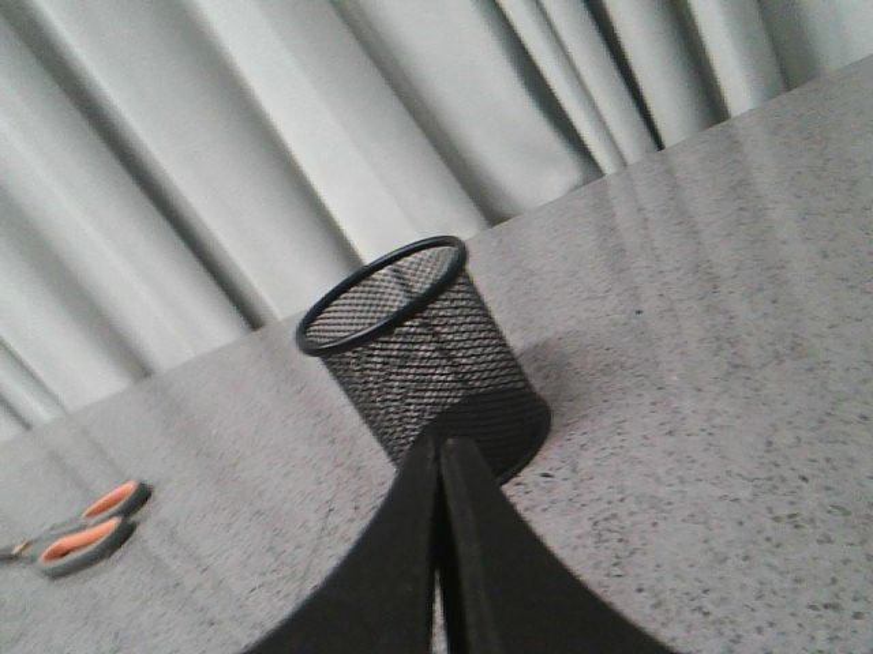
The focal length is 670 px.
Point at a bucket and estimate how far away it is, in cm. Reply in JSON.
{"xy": [420, 360], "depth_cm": 27.2}
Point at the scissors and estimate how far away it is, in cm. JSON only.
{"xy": [85, 525], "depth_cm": 46.7}
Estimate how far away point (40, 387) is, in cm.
80.6
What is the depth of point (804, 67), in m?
0.572
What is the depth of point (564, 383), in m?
0.340
